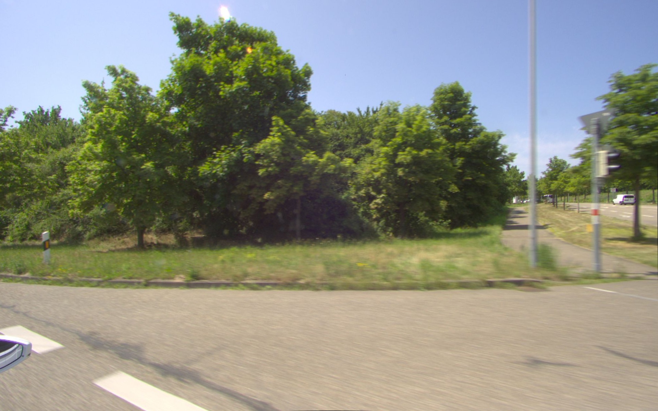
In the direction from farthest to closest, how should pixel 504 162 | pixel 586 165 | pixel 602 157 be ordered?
pixel 504 162
pixel 586 165
pixel 602 157

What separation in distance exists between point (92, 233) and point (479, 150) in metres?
24.7

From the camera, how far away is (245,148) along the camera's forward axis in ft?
47.8

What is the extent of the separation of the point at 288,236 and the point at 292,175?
5298 mm

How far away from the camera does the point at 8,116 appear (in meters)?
17.7

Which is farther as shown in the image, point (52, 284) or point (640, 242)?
point (640, 242)

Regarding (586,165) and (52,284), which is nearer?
(52,284)

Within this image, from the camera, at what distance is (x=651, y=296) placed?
6.24 metres

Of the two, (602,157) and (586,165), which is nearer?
(602,157)

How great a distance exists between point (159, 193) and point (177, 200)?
9.27 ft

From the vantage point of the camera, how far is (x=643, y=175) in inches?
496

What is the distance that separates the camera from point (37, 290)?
688 centimetres

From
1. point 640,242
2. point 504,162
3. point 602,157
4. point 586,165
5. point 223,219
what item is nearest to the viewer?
point 602,157

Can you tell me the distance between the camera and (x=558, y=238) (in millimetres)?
17143

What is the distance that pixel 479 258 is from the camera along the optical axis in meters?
10.2

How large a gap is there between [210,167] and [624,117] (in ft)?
54.9

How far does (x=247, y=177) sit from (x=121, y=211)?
23.4ft

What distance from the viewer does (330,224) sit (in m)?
19.7

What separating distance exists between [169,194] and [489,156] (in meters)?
20.6

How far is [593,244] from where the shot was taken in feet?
45.9

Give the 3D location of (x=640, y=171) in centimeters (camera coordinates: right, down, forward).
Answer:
(1190, -148, 1290)

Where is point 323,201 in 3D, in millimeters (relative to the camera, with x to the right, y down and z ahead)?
(-369, -649, 22273)

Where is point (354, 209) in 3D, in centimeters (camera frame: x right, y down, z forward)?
(158, -11, 2082)
